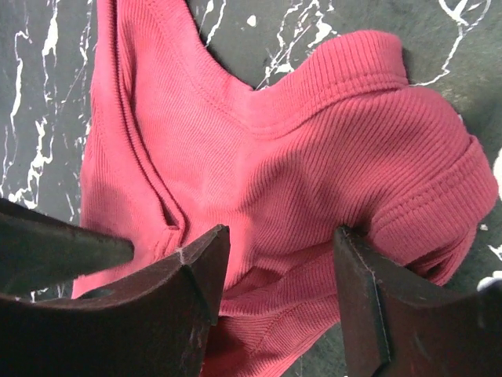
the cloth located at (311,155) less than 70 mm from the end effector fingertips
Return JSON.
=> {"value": true}
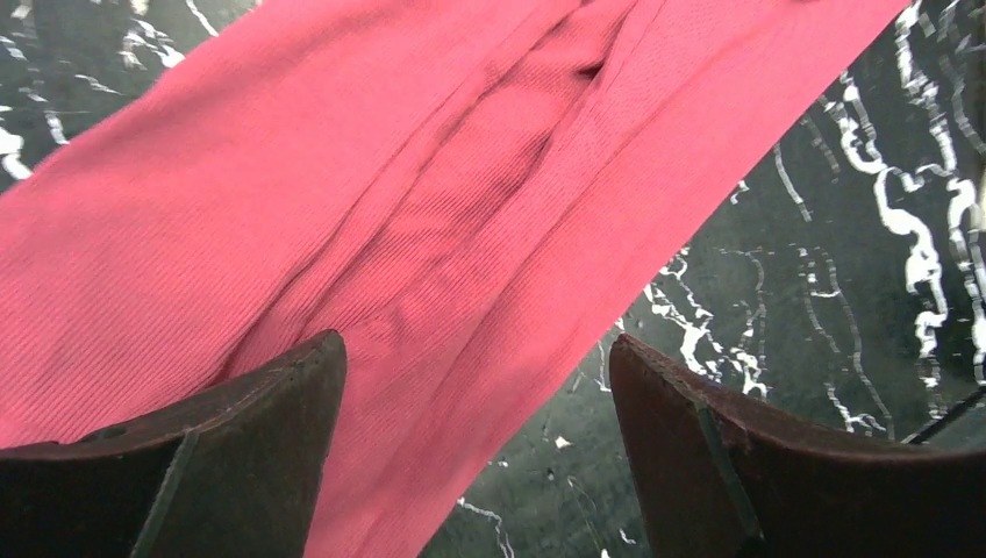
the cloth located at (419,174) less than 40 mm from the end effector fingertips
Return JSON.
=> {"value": false}
